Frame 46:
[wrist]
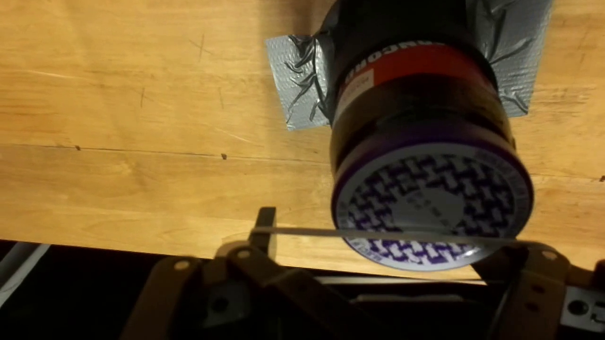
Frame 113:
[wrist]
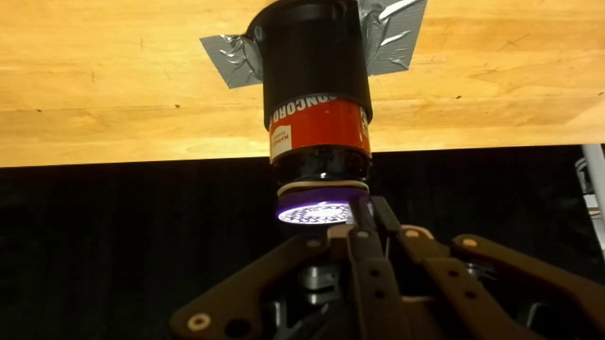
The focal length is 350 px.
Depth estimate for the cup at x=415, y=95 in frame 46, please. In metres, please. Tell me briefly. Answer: Around 0.120 meters.
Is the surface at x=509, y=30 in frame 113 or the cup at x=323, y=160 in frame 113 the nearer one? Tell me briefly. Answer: The cup at x=323, y=160 in frame 113, by the look of it.
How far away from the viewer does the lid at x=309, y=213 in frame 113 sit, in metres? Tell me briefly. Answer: It's roughly 0.231 meters from the lens.
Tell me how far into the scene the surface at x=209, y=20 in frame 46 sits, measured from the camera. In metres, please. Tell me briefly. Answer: 0.225 meters.
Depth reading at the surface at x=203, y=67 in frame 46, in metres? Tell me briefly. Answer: Estimated at 0.246 meters.
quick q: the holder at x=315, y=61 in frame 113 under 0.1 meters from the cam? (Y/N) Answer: N
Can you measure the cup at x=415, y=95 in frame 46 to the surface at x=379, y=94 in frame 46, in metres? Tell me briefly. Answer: That's roughly 0.014 meters.
